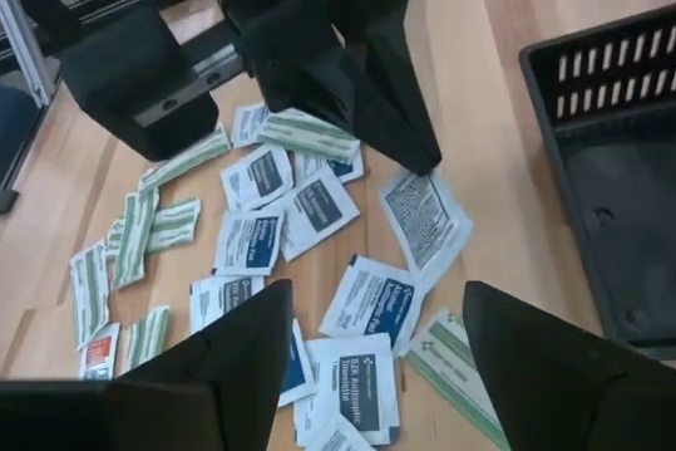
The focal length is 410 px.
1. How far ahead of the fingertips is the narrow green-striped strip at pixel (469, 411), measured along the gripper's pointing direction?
~5.1 cm
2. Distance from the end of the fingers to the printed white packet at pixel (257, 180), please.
~21.5 cm
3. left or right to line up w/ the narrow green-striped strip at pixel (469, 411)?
right
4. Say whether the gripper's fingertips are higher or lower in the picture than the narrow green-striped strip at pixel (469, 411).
higher
